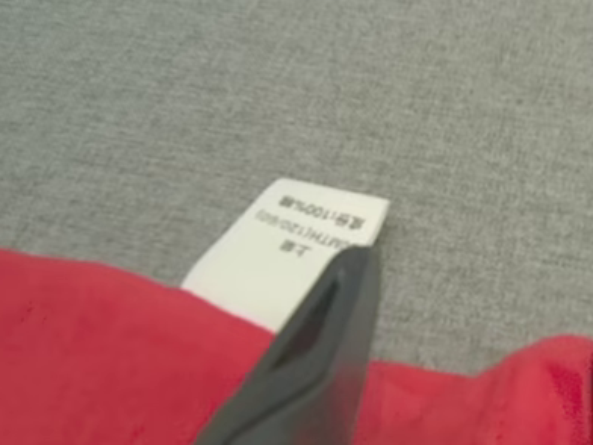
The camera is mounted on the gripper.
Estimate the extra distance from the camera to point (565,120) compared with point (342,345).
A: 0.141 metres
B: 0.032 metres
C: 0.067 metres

C

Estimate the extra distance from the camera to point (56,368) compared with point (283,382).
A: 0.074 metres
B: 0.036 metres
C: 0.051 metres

C

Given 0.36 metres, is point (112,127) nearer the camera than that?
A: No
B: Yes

B

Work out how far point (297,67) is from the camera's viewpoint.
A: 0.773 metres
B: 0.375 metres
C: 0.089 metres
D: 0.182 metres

D

